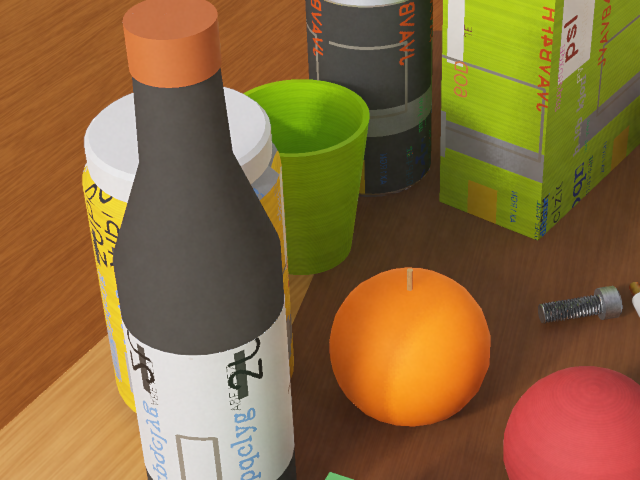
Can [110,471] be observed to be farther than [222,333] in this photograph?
Yes

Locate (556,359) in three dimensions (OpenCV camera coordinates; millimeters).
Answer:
(110, 56, 644)

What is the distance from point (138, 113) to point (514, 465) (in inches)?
8.16

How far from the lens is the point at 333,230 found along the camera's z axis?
2.253 feet

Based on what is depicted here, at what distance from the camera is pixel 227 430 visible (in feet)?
1.658

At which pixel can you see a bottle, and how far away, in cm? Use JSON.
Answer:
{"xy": [198, 267], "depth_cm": 46.5}

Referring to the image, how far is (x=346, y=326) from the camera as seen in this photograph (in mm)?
587

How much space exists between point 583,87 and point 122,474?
29.7 cm

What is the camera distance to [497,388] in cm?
63.0

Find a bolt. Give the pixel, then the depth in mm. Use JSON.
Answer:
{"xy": [584, 306], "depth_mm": 658}

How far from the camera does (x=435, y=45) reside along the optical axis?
2.909ft

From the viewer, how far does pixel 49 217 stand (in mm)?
1027

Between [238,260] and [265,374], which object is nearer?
[238,260]

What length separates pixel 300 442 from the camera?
1.991 feet

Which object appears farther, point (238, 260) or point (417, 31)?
point (417, 31)

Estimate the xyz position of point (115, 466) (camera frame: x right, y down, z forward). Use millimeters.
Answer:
(-89, 98, 600)

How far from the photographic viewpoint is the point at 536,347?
65.1 centimetres

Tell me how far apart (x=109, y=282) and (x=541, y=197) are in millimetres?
238
